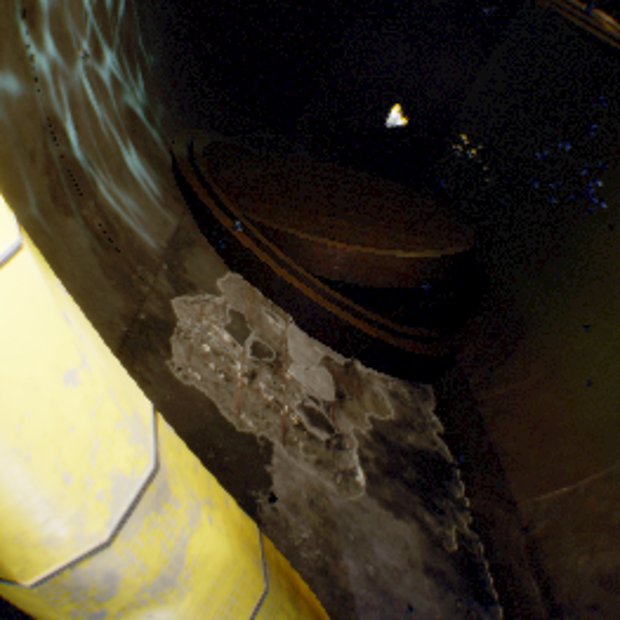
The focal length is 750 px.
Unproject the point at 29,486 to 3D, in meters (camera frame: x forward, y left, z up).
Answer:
(1.15, 0.43, -0.27)

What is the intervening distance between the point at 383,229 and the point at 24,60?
3372mm

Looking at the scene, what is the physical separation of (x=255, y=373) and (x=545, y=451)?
2189 millimetres

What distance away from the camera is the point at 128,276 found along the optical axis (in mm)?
4135

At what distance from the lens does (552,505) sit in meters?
4.87

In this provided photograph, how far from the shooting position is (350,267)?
560 centimetres

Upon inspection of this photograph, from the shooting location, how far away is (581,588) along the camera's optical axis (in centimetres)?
428

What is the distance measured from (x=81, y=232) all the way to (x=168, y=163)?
2111 millimetres

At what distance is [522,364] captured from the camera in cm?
626

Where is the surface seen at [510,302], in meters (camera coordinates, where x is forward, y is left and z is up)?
(7.12, -1.86, 0.08)

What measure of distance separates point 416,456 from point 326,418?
0.80 meters

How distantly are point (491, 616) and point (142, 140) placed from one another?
389cm

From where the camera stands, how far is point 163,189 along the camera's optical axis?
5426 millimetres

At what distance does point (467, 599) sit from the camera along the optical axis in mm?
4114

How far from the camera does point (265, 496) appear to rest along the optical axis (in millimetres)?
3629

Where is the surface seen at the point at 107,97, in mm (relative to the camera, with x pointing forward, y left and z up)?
(4975, 1372, 1436)

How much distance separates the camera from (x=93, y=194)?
13.8ft

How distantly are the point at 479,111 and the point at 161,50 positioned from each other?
5736mm
